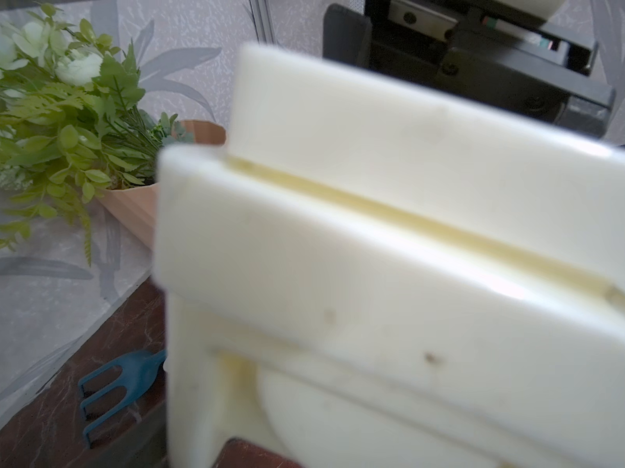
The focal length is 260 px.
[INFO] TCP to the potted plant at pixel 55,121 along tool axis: 7.9 in.
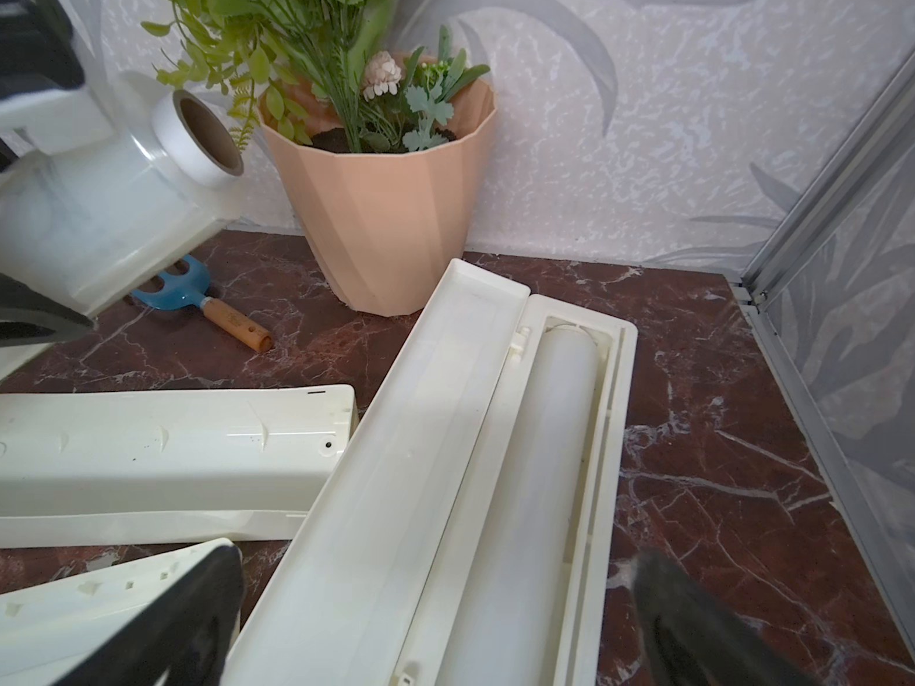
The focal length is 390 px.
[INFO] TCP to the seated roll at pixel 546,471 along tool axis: 5.5 in.
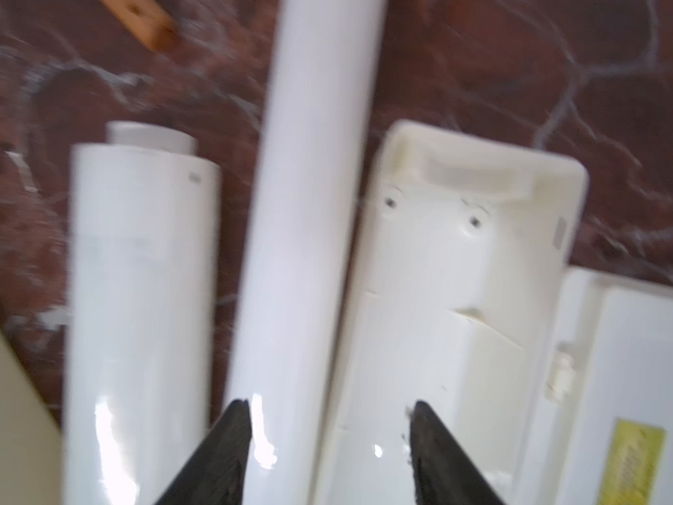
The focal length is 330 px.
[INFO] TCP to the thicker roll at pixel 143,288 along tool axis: 2.5 in.
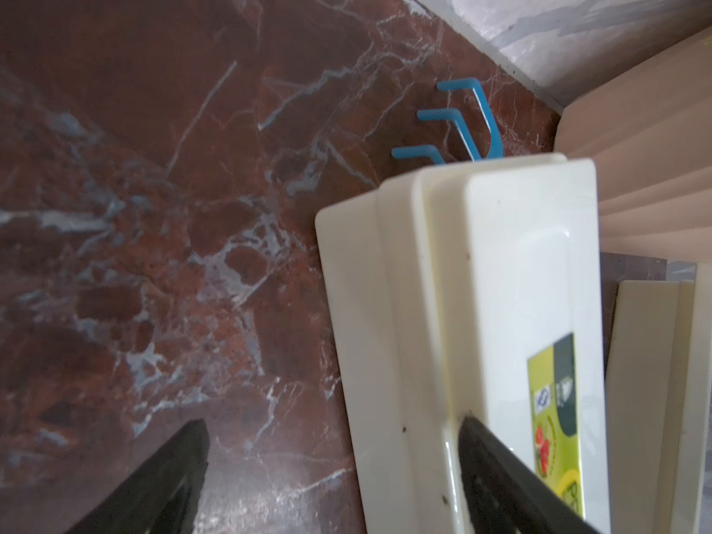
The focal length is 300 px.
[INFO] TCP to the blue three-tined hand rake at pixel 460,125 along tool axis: 5.7 in.
